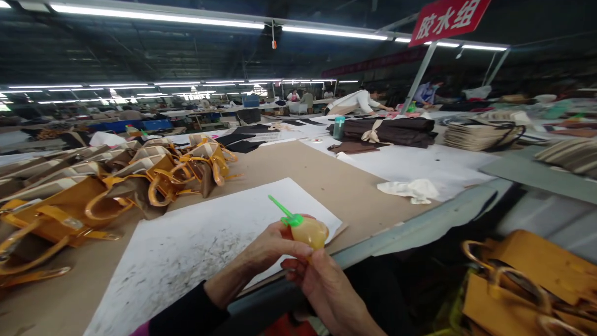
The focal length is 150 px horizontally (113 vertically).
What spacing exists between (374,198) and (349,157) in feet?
1.269

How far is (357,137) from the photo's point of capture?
1.177 metres

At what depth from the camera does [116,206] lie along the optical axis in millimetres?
412

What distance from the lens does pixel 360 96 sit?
2081 mm

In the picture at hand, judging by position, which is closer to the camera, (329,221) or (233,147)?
(329,221)

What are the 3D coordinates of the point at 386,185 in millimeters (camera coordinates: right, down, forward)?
(311, 82, 601)

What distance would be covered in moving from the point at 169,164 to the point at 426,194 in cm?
92.1

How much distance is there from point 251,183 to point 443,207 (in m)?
0.638

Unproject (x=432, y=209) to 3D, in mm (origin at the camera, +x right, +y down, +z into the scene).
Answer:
(392, 160, 518)

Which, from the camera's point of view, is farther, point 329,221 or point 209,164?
point 209,164

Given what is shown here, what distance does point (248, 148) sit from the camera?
1006 mm

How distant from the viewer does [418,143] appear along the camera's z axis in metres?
1.066

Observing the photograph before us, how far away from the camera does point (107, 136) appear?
101.3cm

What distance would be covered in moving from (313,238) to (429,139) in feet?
3.968

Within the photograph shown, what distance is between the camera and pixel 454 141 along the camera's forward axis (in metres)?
1.042

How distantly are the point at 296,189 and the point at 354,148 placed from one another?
613 millimetres

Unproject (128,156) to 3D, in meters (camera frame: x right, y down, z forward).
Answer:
(-0.737, -0.065, 0.570)

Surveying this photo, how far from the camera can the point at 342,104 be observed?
2181 mm

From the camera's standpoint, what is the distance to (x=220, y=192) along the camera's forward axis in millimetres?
569

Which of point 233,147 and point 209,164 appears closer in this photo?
point 209,164

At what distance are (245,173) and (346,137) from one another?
0.864 m
